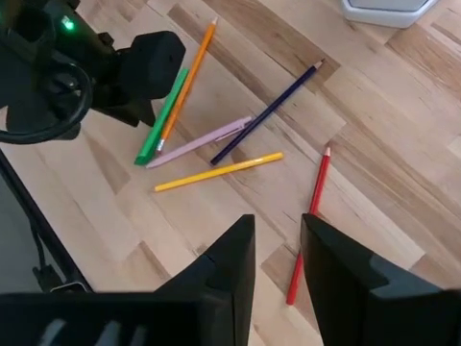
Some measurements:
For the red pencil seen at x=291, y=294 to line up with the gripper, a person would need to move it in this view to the left.
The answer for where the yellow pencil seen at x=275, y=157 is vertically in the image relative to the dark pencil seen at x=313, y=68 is down.
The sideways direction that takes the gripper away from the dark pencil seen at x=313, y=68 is left.
